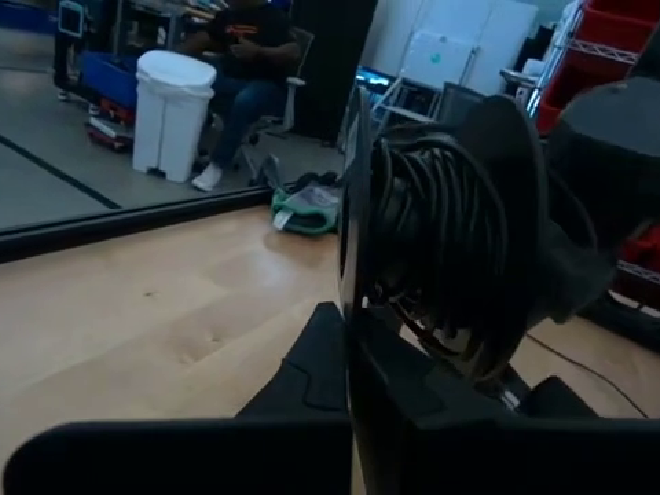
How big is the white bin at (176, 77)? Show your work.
True size ≈ 71.1 cm
Edge pixels: (150, 169), (181, 55)
Apparent size = sqrt((181 - 150)^2 + (169 - 55)^2) = 118 px
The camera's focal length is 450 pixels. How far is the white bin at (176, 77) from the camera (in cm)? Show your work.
Depth = focal length * true size / apparent size = 450 * 71.1 / 118 = 271.1 cm
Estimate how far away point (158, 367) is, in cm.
28.2
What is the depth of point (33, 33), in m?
4.50
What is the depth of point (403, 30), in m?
4.41
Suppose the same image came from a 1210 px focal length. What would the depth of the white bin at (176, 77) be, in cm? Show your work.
Depth = focal length * true size / apparent size = 1210 * 71.1 / 118 = 729.1 cm
